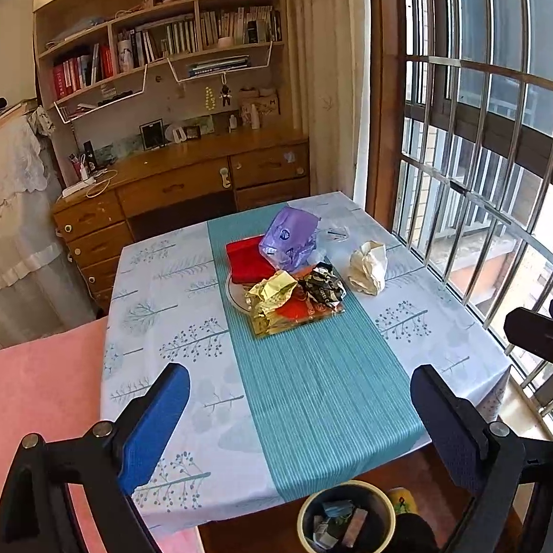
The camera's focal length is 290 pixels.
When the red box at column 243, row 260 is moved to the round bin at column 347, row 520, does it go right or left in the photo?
right

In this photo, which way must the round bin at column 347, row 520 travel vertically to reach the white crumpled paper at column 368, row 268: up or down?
up

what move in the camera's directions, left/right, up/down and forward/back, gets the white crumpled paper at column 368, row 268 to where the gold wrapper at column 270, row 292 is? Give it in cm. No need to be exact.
left: 18 cm / down: 5 cm / back: 3 cm

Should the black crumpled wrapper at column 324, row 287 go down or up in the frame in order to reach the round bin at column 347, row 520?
down

